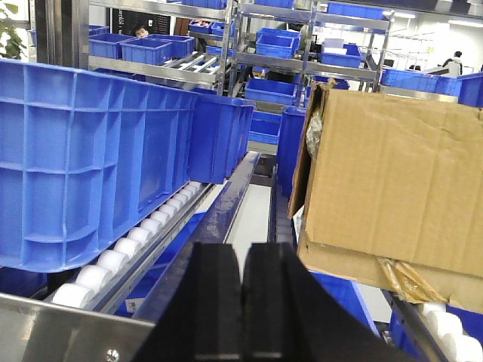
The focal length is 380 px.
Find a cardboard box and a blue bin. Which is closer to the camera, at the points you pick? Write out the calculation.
Cardboard box: pixel (389, 191), depth ~ 36.6 cm
Blue bin: pixel (111, 49), depth ~ 261.7 cm
Depths: 36.6 < 261.7
Answer: cardboard box
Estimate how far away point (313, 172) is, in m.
0.384
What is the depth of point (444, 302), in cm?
37.2
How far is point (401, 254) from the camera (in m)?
0.370
